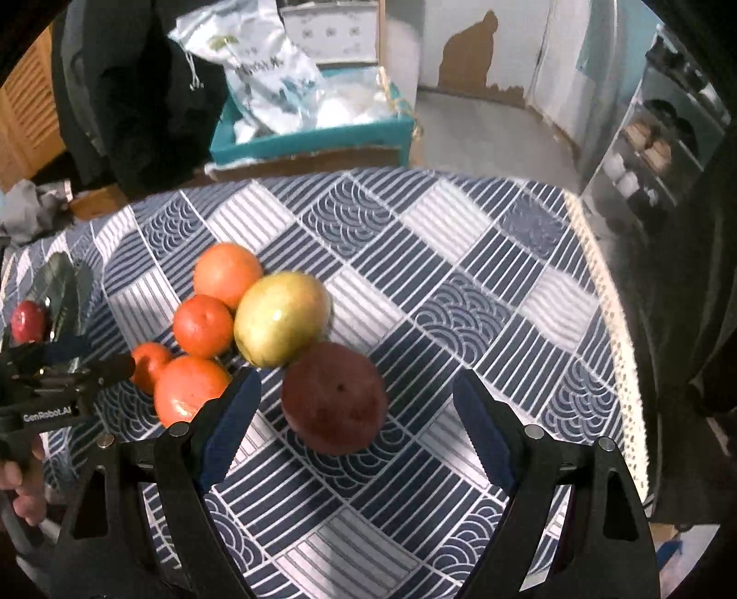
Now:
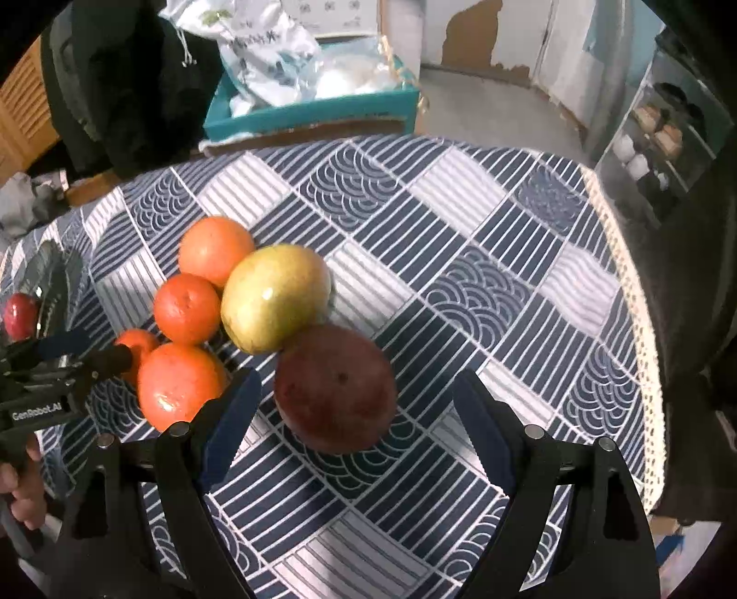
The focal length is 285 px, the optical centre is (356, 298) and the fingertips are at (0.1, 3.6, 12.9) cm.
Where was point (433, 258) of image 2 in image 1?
[422, 283]
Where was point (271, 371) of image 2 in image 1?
[277, 381]
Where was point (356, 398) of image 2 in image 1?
[353, 406]
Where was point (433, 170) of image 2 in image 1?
[424, 202]
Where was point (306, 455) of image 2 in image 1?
[307, 458]
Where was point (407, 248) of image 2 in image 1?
[398, 274]
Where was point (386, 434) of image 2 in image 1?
[378, 439]
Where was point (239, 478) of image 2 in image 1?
[246, 478]
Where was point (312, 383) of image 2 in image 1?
[314, 392]
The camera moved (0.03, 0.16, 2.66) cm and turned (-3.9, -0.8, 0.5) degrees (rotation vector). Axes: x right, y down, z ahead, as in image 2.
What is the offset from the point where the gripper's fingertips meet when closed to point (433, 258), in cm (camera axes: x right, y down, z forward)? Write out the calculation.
Same point in image 1: (422, 283)
Lens distortion: small
With the camera's turn undone = (422, 283) rotated by (3.9, 0.8, -0.5) degrees = (426, 263)
Parallax in x = 426 - 433 = -7 px, too small to triangulate
Estimated depth ~ 22.3 cm
Right of the camera ~ 6.2 cm
Down from the camera ~ -3.2 cm
Offset = (right, down, depth) - fingertips = (6.2, -3.2, 22.3) - (0.1, 3.6, 12.9) = (6.1, -6.8, 9.4) cm
Would the fingertips close on that exact spot? no
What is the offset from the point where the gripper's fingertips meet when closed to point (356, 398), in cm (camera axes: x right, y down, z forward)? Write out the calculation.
Same point in image 1: (353, 406)
Lens distortion: too large to triangulate
Estimated depth ~ 13.0 cm
Right of the camera ~ 0.0 cm
Down from the camera ~ 4.8 cm
Offset = (right, down, depth) - fingertips = (0.0, 4.8, 13.0) - (0.1, 3.6, 12.9) = (-0.1, 1.2, 0.1) cm
Would the fingertips close on that exact spot? maybe
